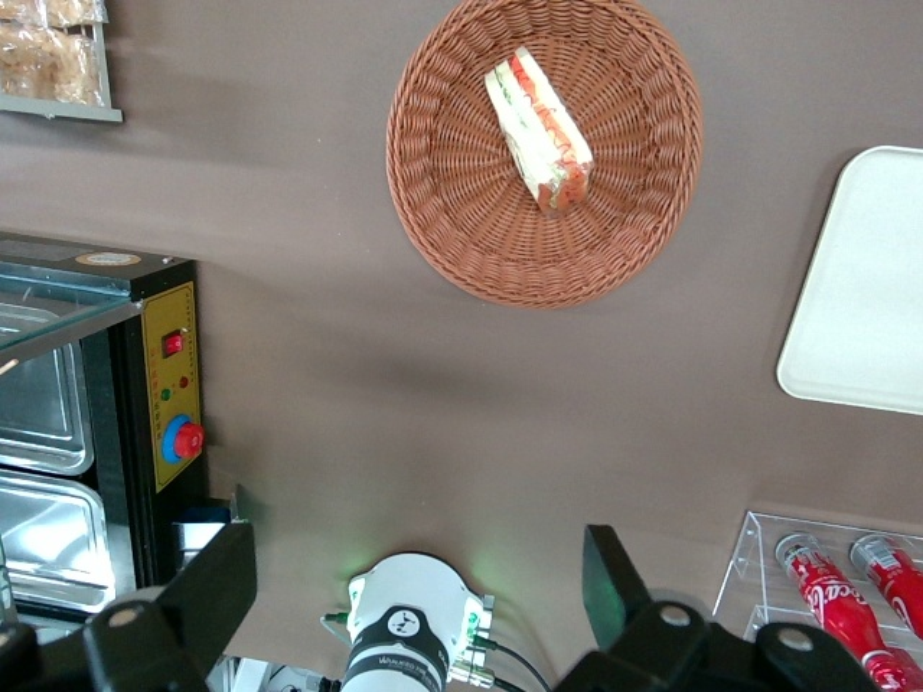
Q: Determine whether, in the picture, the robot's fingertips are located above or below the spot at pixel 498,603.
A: above
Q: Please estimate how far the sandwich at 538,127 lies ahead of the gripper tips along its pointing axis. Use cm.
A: around 34.8 cm
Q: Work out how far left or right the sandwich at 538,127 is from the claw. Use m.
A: right by 0.076 m
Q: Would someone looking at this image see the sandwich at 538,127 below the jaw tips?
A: no
